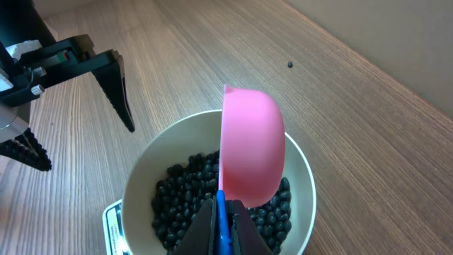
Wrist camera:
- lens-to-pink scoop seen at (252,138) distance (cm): 12.2
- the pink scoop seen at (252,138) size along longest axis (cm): 6.7
